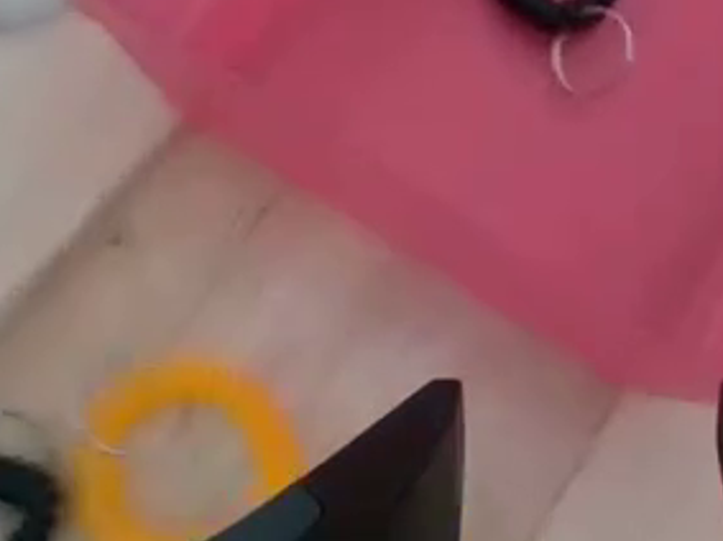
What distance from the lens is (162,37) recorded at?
18.7 cm

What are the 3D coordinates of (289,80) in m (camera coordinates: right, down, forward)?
(-0.018, -0.052, 0.236)

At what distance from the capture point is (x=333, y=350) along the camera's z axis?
219 millimetres

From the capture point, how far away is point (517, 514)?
0.692 ft

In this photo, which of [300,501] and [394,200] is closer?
[300,501]

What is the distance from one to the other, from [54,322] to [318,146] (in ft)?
0.256

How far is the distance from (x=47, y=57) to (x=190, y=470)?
0.115 metres

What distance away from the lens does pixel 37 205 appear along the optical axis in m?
0.226

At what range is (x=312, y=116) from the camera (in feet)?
0.767

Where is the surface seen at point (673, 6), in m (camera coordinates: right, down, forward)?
(0.098, -0.084, 0.249)

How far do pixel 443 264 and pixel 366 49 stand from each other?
0.220ft

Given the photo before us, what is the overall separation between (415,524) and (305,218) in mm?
157

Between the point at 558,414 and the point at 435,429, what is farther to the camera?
the point at 558,414

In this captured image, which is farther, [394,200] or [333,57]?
[333,57]

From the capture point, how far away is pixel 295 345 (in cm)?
22.0

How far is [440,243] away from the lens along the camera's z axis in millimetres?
215

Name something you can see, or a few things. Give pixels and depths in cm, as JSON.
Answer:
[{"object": "orange keychain", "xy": [185, 460], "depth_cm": 21.1}]

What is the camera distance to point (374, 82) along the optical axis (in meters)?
0.237
